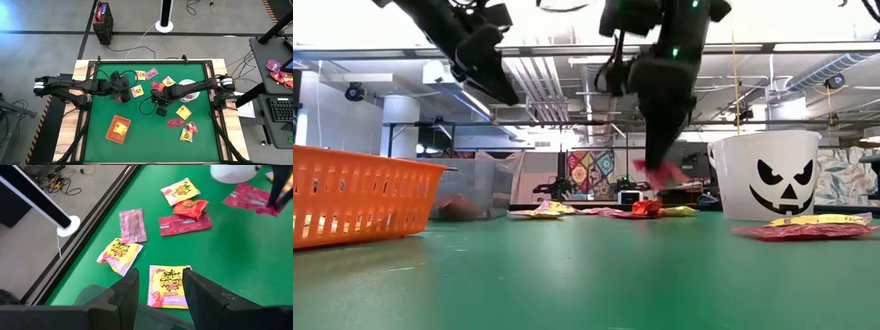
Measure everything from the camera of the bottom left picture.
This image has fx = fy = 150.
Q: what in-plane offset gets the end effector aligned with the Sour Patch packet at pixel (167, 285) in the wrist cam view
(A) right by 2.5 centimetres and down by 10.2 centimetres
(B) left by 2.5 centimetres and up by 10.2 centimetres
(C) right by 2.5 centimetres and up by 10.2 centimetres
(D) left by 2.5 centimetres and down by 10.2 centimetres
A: A
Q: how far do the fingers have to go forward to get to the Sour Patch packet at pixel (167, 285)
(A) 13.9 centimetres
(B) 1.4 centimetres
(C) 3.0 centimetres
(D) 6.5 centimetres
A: A
